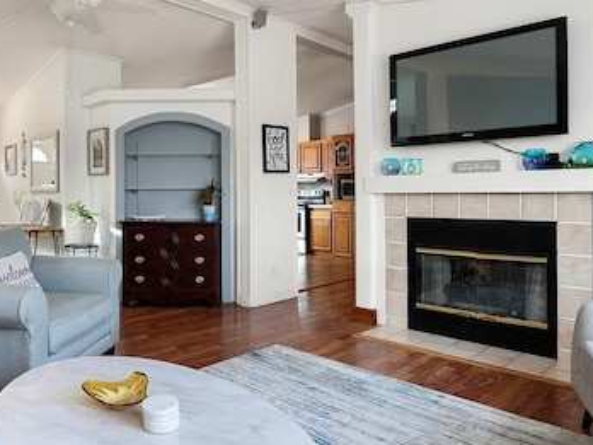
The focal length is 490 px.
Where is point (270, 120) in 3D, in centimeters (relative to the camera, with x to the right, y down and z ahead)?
(-27, -97, 463)

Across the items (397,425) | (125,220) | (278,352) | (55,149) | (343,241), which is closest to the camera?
(397,425)

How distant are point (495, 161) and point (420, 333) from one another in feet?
4.49

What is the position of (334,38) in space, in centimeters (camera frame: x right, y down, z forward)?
(38, -196, 523)

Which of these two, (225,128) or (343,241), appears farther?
(343,241)

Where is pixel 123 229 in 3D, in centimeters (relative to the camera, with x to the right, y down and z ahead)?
(-165, 6, 447)

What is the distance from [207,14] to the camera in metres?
4.30

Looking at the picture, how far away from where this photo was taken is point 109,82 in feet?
18.1

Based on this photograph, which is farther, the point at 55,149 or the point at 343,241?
the point at 343,241

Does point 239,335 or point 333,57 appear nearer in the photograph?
point 239,335

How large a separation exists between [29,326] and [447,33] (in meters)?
3.39

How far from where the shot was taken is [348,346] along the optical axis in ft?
11.4

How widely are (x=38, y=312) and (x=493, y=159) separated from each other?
10.1 ft

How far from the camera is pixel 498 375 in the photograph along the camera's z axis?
10.1ft

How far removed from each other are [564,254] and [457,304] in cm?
79

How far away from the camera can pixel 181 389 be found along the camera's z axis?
1.59m

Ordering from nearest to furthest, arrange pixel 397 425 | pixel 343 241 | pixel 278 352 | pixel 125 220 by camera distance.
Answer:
pixel 397 425, pixel 278 352, pixel 125 220, pixel 343 241

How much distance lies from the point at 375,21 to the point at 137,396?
3471 millimetres

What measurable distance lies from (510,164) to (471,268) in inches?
31.0

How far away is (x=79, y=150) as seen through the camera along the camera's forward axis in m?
5.23

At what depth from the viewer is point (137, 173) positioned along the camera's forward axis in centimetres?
493

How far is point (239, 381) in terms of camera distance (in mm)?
2744

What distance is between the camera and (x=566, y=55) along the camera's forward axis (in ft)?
10.8
